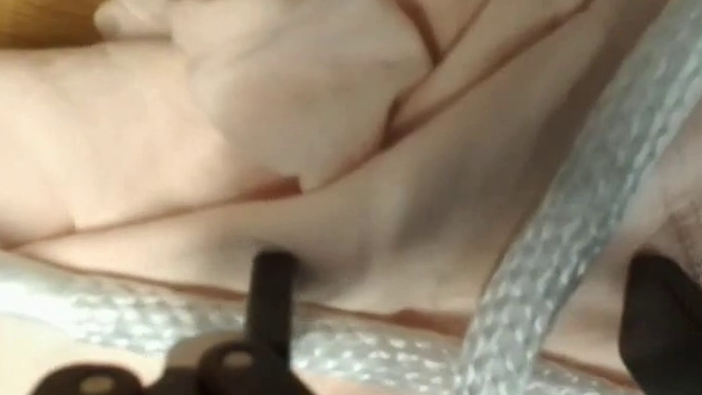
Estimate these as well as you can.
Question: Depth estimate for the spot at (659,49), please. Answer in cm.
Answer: roughly 14.2 cm

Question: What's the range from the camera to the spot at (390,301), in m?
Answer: roughly 0.159 m

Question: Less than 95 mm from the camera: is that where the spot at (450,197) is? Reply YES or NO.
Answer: NO

